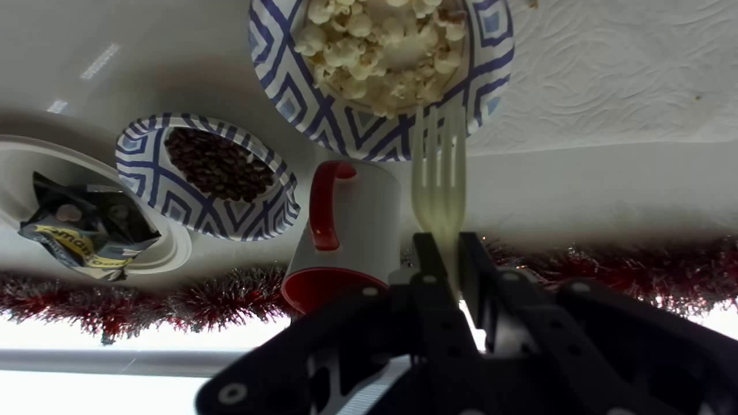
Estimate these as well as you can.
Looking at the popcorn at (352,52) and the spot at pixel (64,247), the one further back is the spot at pixel (64,247).
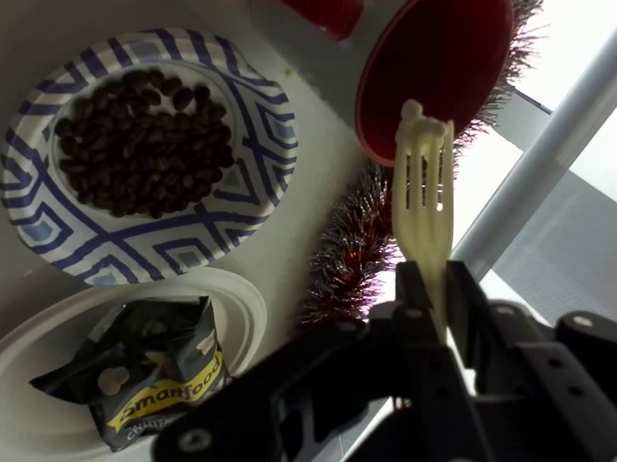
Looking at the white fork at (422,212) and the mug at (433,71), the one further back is the mug.
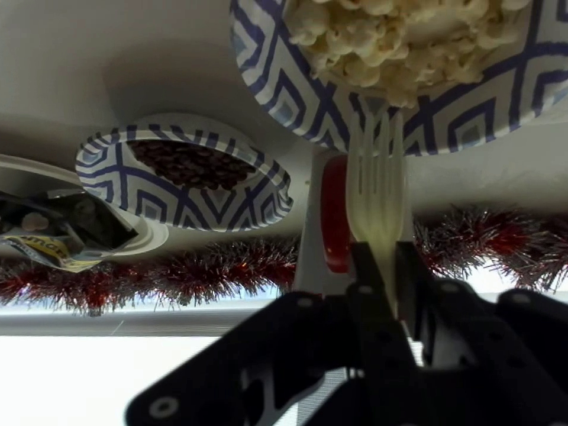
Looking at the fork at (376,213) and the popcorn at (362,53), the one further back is the popcorn.
